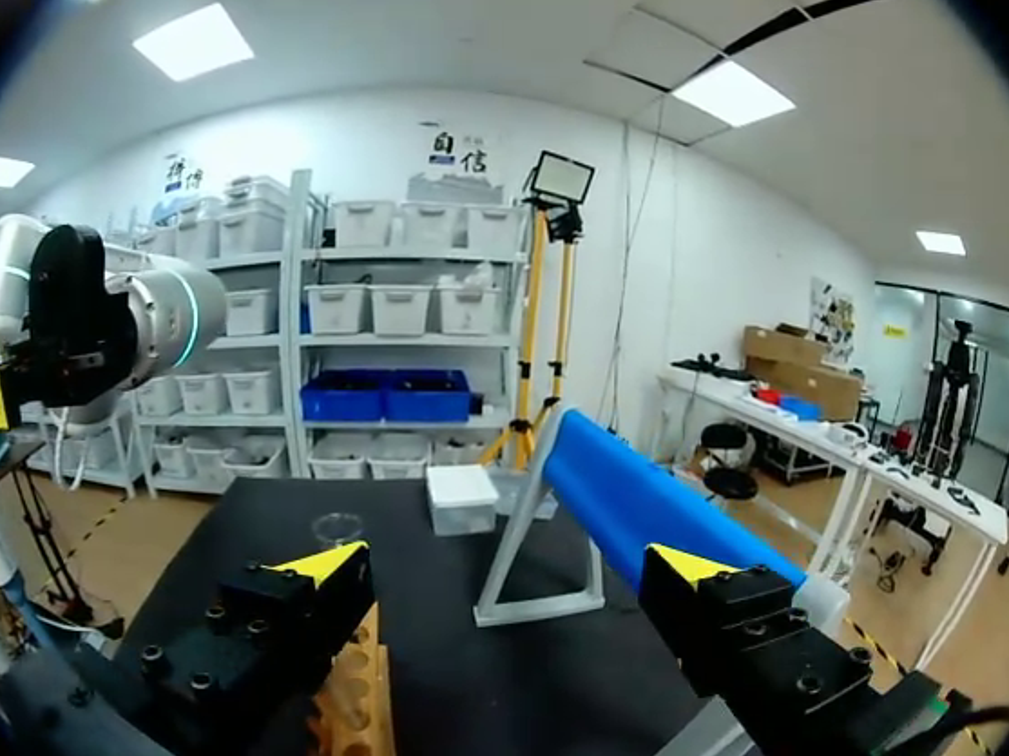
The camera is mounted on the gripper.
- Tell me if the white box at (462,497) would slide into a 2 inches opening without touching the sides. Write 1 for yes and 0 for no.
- 0
